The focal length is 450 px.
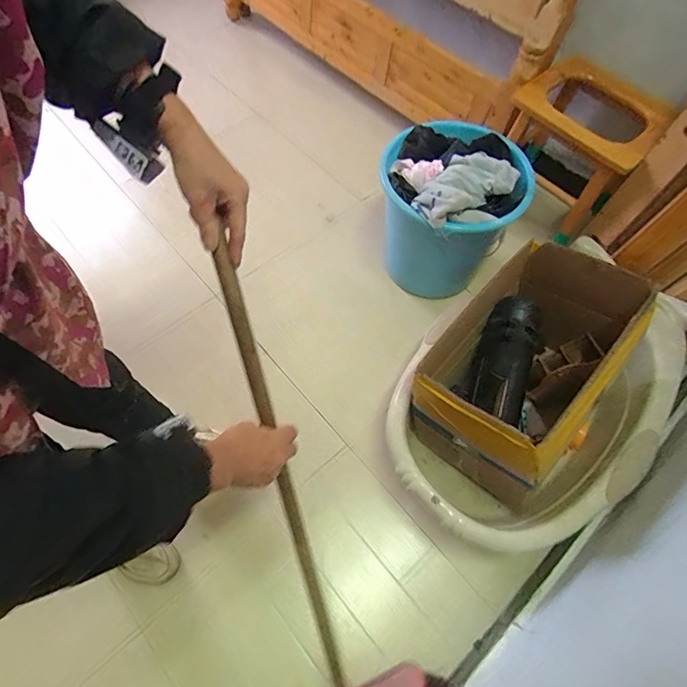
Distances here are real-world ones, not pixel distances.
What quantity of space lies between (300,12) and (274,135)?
0.530 m

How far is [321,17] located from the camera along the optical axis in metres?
1.614

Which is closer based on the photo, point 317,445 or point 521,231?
point 317,445

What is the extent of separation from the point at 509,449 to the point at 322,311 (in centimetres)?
72.6

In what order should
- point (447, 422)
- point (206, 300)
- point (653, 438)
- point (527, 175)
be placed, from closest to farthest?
point (447, 422) → point (653, 438) → point (527, 175) → point (206, 300)

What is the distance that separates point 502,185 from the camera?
1085mm

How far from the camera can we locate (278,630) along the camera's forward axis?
3.126 ft

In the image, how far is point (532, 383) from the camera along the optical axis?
1.078 metres

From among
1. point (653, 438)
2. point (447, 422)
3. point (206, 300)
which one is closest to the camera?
point (447, 422)

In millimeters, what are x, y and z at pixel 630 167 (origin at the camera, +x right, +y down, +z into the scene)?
(701, -429, 1087)

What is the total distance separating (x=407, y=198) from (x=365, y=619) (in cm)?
95.0

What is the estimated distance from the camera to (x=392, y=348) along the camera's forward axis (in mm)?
1255

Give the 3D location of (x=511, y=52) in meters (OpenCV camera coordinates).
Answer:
(0.464, -0.805, 1.233)

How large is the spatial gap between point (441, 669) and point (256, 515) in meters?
0.500

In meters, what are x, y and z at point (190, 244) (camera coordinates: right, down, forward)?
(-0.468, -0.304, 1.363)

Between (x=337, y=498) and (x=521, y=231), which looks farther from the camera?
(x=521, y=231)

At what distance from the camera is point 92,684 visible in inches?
34.31

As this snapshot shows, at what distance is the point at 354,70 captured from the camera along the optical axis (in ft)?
5.417

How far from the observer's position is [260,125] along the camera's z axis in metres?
1.582

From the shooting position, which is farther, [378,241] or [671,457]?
[378,241]

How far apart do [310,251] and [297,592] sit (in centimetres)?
96.9

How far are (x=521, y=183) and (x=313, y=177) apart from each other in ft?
2.373

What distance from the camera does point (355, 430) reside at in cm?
113.1
